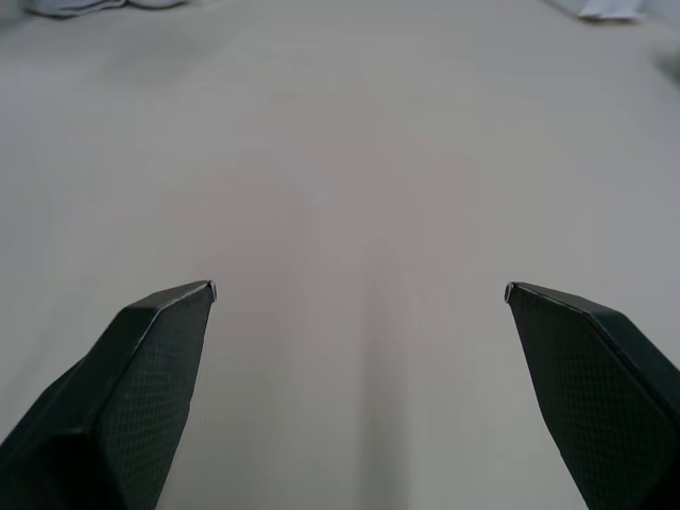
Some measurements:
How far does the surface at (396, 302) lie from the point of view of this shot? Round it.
Roughly 0.19 m from the viewpoint.
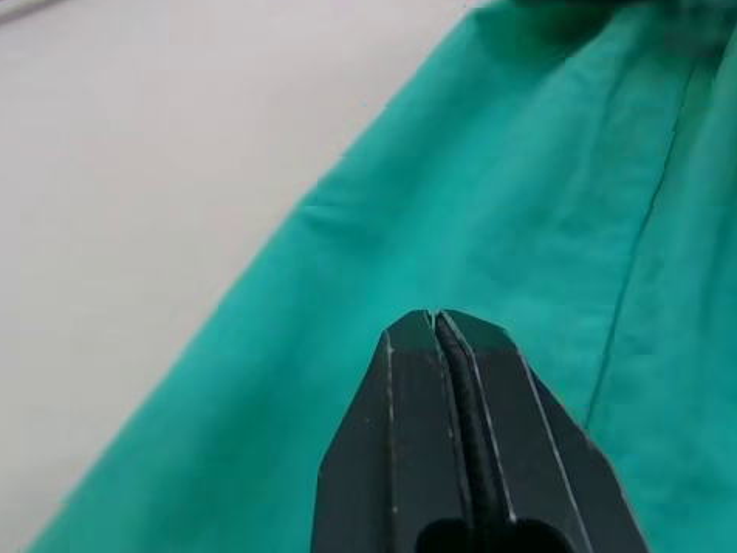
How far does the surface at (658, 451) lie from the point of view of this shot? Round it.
Roughly 0.09 m from the viewpoint.
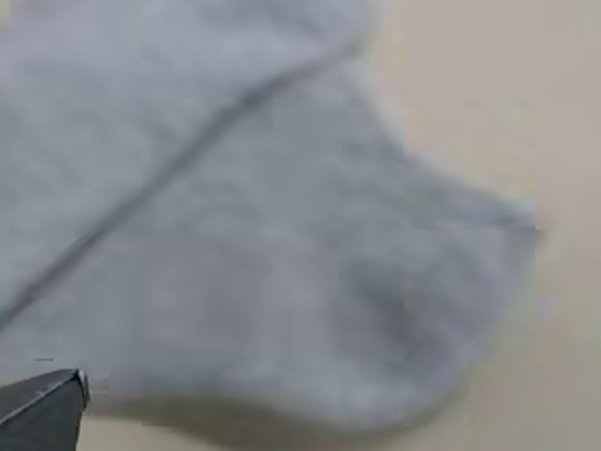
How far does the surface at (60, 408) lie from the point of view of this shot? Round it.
Roughly 0.09 m from the viewpoint.
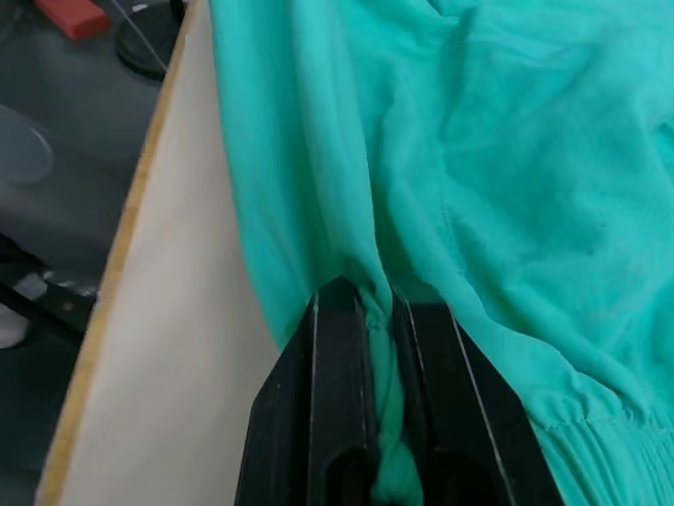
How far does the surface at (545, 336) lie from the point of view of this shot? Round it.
Roughly 0.11 m from the viewpoint.
